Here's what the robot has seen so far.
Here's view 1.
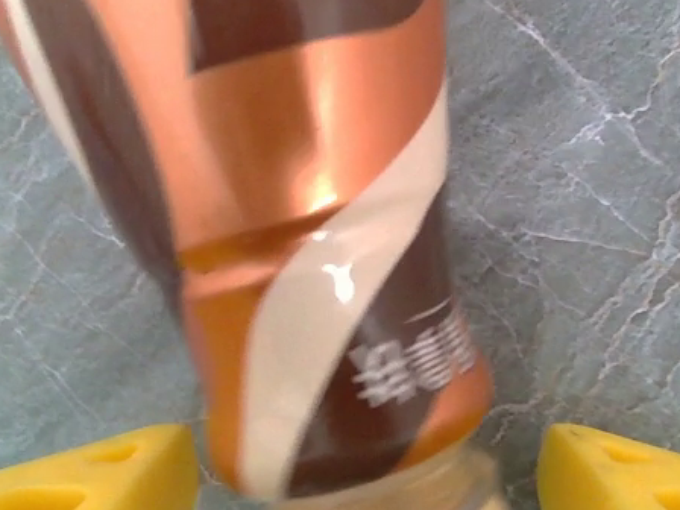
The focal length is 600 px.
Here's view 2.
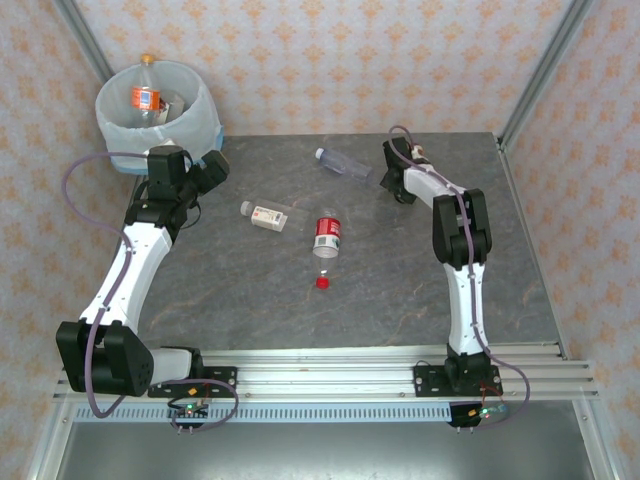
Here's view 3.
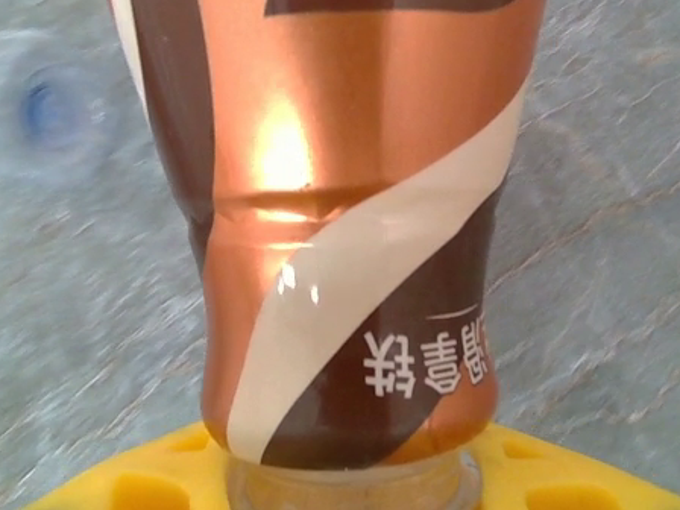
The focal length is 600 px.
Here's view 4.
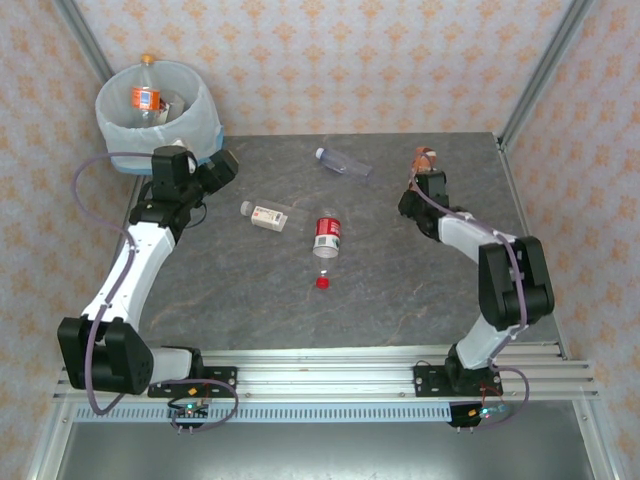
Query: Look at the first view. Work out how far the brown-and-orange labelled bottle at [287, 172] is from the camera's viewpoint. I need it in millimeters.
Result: Maybe 62 mm.
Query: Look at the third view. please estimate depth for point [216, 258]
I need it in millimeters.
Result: Maybe 65 mm.
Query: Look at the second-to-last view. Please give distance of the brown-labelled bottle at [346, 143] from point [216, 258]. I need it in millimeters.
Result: I get 19 mm.
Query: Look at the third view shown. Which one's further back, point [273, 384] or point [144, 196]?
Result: Point [144, 196] is deeper.
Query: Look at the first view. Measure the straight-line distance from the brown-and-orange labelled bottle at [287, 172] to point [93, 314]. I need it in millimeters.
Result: It's about 65 mm.
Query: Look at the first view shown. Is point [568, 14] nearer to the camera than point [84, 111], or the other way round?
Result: Pretty sure it's point [84, 111].
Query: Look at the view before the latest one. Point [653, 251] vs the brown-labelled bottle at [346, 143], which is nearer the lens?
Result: Should be the brown-labelled bottle at [346, 143].
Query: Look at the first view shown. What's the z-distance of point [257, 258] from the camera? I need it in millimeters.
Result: 64 mm or so.
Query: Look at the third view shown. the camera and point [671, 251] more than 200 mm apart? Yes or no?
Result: no
